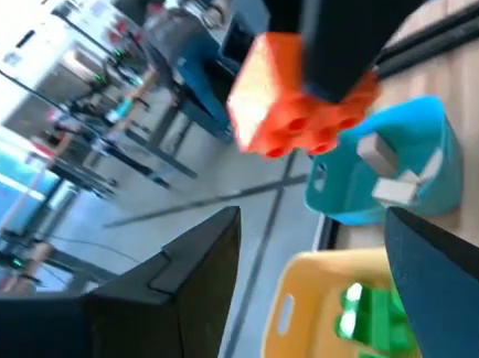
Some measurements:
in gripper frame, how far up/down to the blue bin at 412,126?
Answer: Down by 6.8 centimetres
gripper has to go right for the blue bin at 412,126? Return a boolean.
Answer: True
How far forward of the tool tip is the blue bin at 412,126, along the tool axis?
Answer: 39.7 centimetres
